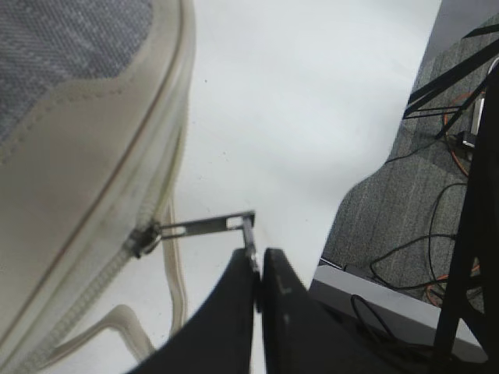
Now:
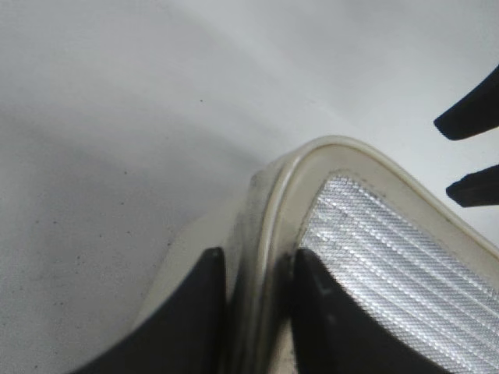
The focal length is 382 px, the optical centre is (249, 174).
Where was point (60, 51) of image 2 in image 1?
out of view
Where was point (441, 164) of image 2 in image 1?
[312, 19]
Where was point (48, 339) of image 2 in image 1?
out of view
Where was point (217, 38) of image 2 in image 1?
out of view
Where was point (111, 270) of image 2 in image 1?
out of view
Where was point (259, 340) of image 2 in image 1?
moved
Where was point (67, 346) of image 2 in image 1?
out of view
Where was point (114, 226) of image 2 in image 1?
out of view
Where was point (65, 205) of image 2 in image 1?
out of view
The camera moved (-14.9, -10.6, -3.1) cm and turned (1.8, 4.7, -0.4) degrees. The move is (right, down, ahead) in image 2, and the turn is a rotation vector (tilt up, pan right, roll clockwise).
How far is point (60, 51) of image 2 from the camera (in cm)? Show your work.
Same point in image 1: out of view, so can't triangulate
Estimated depth ≈ 25.2 cm
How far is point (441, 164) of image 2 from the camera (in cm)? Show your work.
Same point in image 1: (312, 19)
Lens distortion: small
With the camera's turn undone = (312, 19) rotated by (-1.8, -4.7, 0.4) degrees = (281, 35)
Disparity in x = 281 - 441 = -160 px
Pixels from centre = 281 - 249 = 32 px
Depth = (focal length × move right - pixels from centre × move ahead) / disparity = (382 × (-14.9) - 32 × (-3.1)) / (-160) = (-5691.8 - (-99.2)) / (-160) = -5592.6 / (-160) = 35.0 cm
